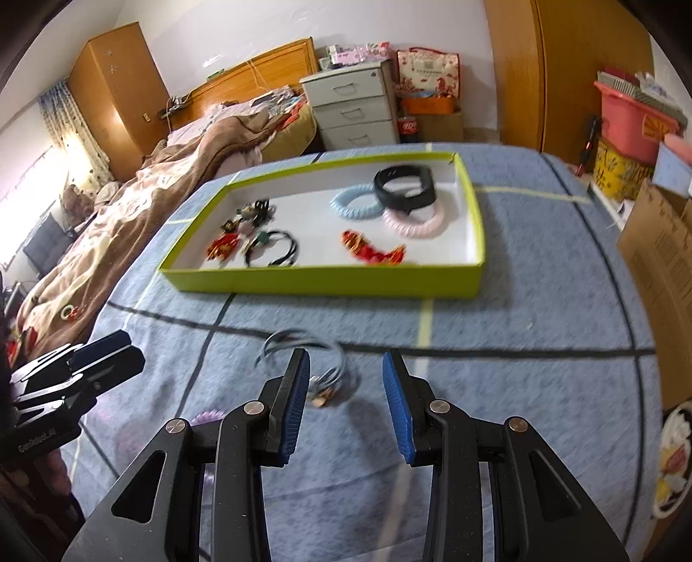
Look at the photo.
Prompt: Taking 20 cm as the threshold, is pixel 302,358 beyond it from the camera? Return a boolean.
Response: false

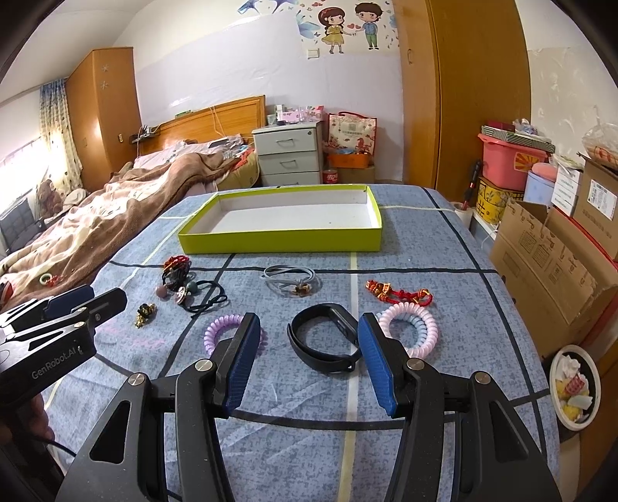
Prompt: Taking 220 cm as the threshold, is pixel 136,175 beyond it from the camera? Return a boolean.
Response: false

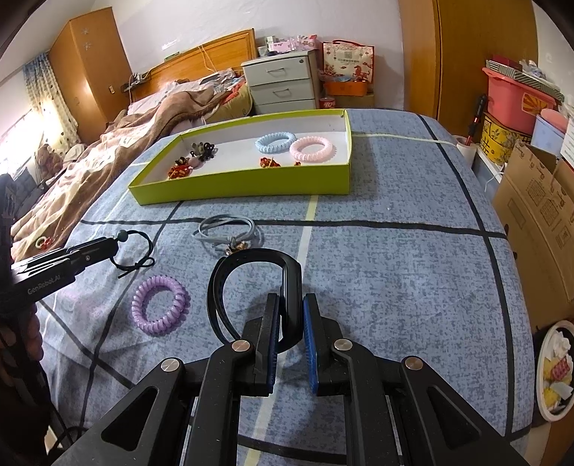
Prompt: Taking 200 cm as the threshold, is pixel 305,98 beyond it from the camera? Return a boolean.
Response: false

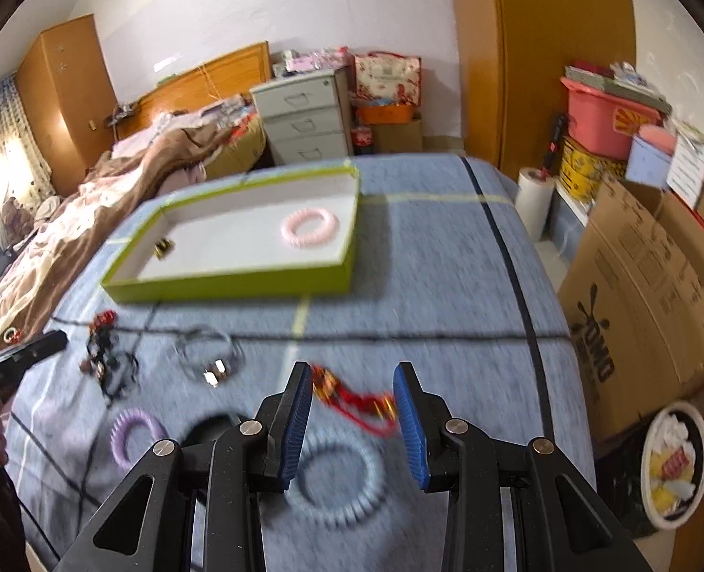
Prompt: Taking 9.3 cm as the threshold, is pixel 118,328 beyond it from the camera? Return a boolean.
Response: true

